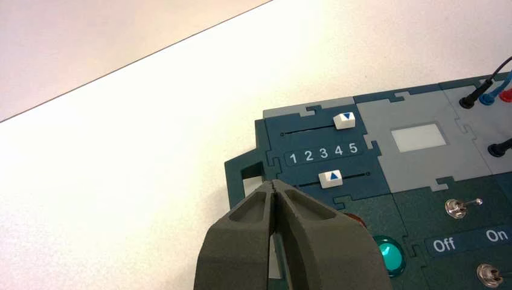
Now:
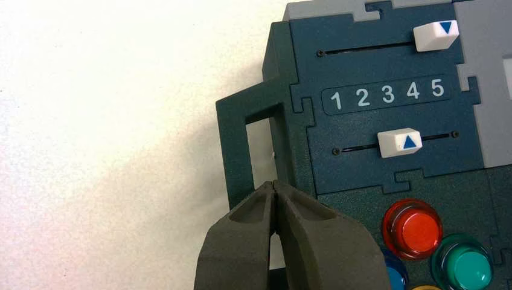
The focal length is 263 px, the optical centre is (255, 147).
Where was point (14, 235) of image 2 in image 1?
[80, 271]
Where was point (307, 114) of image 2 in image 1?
[276, 166]
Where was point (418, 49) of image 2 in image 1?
[337, 128]
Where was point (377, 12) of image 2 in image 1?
[313, 111]
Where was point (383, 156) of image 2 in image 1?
[323, 187]
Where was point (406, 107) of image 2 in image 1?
[335, 160]
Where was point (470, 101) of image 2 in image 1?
[374, 154]
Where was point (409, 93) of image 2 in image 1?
[336, 152]
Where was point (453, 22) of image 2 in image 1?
[350, 113]
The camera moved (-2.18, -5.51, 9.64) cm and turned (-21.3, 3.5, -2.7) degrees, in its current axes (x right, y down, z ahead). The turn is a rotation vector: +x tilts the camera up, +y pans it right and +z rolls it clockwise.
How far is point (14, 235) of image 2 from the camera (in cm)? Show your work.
Same point in image 1: (80, 271)
Lens distortion: small
With the camera's turn undone = (80, 271) rotated by (21.3, -3.5, 2.7) degrees = (70, 160)
Parallax in y = 160 - 235 = -75 px
Pixels from centre = 160 - 147 = 13 px
Depth = (focal length × move down - pixels from centre × move ahead) / parallax = (263 × (-5.51) - 13 × 9.64) / (-75) = (-1449.13 - 125.32) / (-75) = -1574.45 / (-75) = 21.0 cm
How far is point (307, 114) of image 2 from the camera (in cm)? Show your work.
Same point in image 1: (276, 166)
Lens distortion: small
With the camera's turn undone = (276, 166) rotated by (21.3, -3.5, 2.7) degrees = (262, 66)
Parallax in y = 66 - 114 = -48 px
Pixels from centre = 66 - 147 = -81 px
Depth = (focal length × move down - pixels from centre × move ahead) / parallax = (263 × (-5.51) - (-81) × 9.64) / (-48) = (-1449.13 - (-780.84)) / (-48) = -668.29 / (-48) = 13.9 cm
